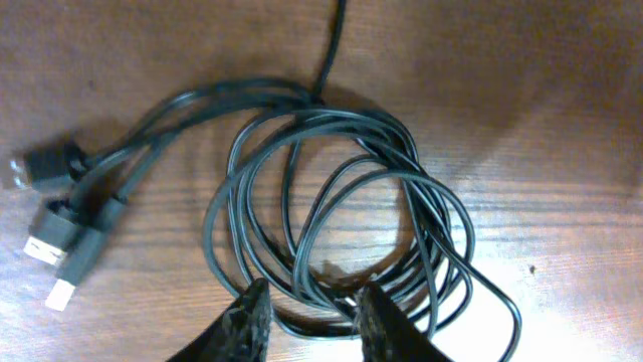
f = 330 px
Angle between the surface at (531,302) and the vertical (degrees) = 90
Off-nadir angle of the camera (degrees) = 21
